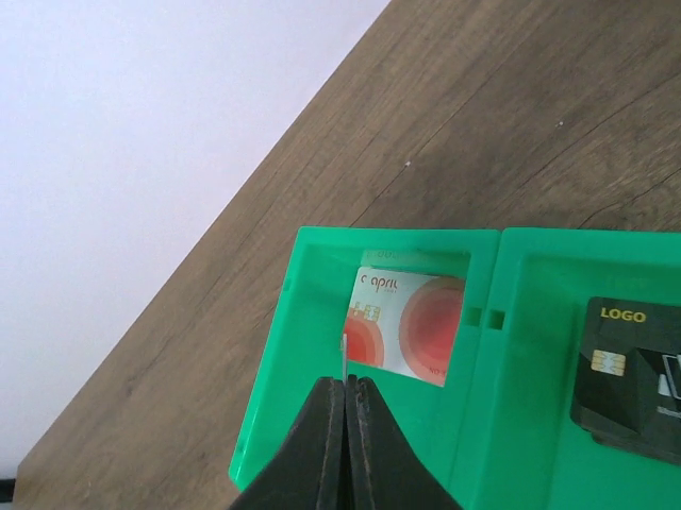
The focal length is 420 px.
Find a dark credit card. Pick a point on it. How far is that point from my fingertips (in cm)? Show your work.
Where the fingertips would meet: at (345, 404), depth ≈ 9.5 cm
Dark credit card: at (628, 383), depth ≈ 16.1 cm
Forward = object depth - fingertip depth = 16.1 - 9.5 = 6.6 cm
Right of the fingertips ≈ 11.2 cm
Down from the fingertips ≈ 1.6 cm
Straight-line distance = √(forward² + right² + down²) = √(6.6² + 11.2² + 1.6²) = 13.1 cm
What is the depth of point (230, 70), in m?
0.378
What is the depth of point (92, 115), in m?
0.360
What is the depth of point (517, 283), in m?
0.146
